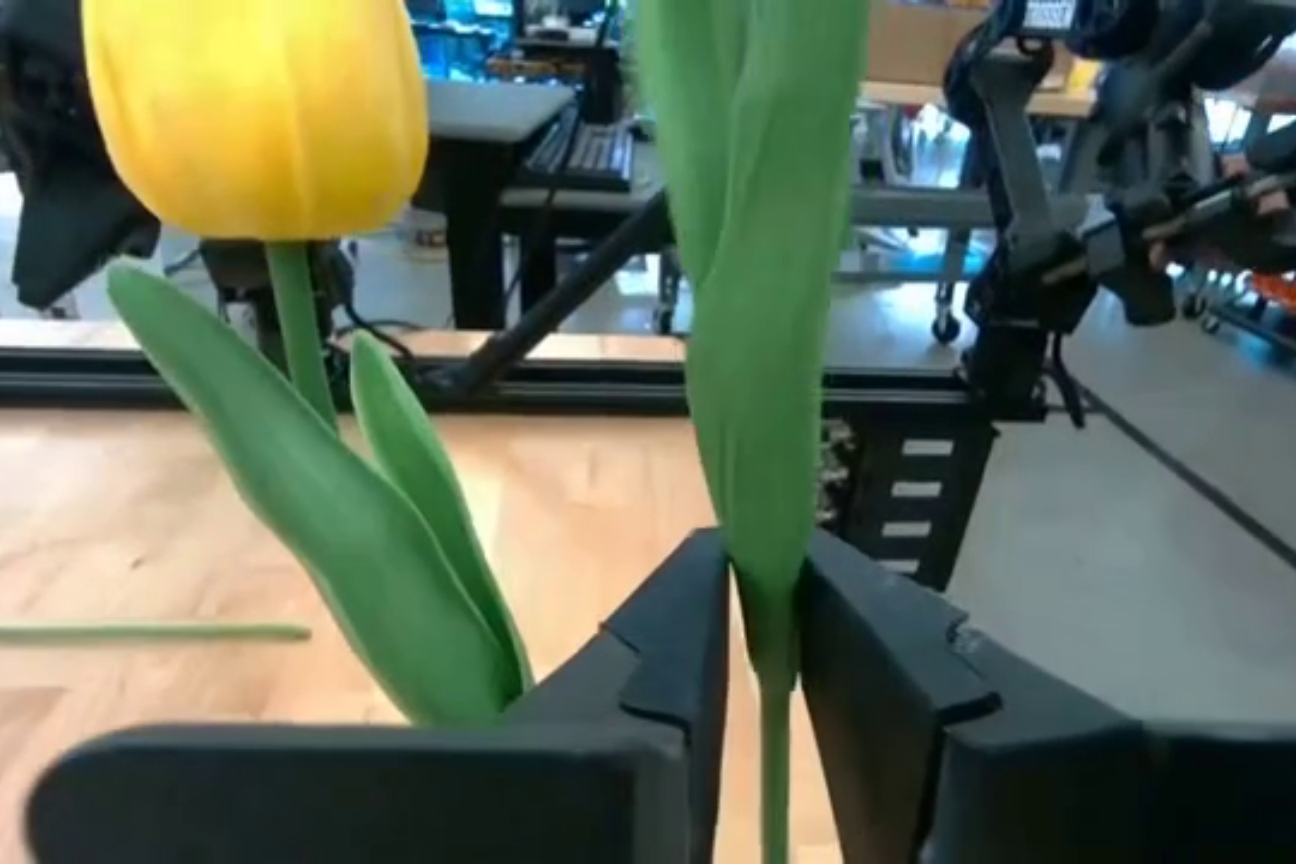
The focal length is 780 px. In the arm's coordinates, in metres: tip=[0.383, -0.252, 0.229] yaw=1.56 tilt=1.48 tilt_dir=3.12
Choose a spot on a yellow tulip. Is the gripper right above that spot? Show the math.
Yellow tulip: pixel (258, 94)
Where the gripper would land: below the picture
Error right in the picture ≈ -0.061 m
Error up in the picture ≈ -0.002 m
Picture right, in the arm's axes = (cos(yaw), sin(yaw)) = (cos(1.56), sin(1.56)) = (0.011, 1.000)
Picture up, in the arm's axes = (-sin(yaw), cos(yaw)) = (-1.000, 0.011)
Move = error right * picture right + error up * picture up = -0.061 * (0.011, 1.000) + (-0.002) * (-1.000, 0.011) = (0.001, -0.061) m
Target = tip + move = (0.383, -0.252) + (0.001, -0.061) = (0.384, -0.313) m
Length of the move = sqrt(0.001^2 + (-0.061)^2) = 0.061 m
Lined up (within 0.02 m)? 0.061 >= 0.02, so no
